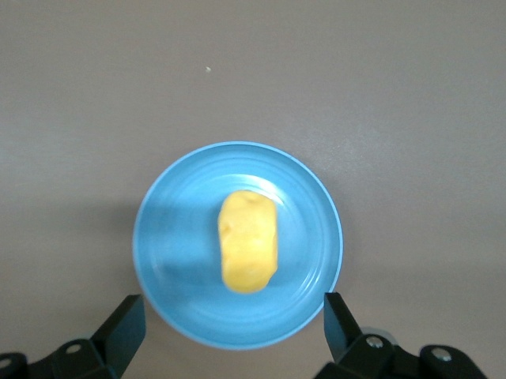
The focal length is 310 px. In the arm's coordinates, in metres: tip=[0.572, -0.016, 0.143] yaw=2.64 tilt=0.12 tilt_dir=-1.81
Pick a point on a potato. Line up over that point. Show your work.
Potato: at (249, 251)
Spot straight below the gripper: (244, 263)
Error right in the image ≈ 0.005 m
Error up in the image ≈ 0.010 m
Image right, in the arm's axes = (cos(yaw), sin(yaw)) = (cos(2.64), sin(2.64)) = (-0.877, 0.481)
Image up, in the arm's axes = (-sin(yaw), cos(yaw)) = (-0.481, -0.877)
Move = error right × image right + error up × image up = 0.005 × (-0.877, 0.481) + 0.010 × (-0.481, -0.877) = (-0.009, -0.006) m
Target = tip + move = (0.572, -0.016) + (-0.009, -0.006) = (0.563, -0.022) m
Length of the move = √((-0.009)² + (-0.006)²) = 0.011 m
Lined up before moving (within 0.02 m)? 0.011 < 0.02, so yes
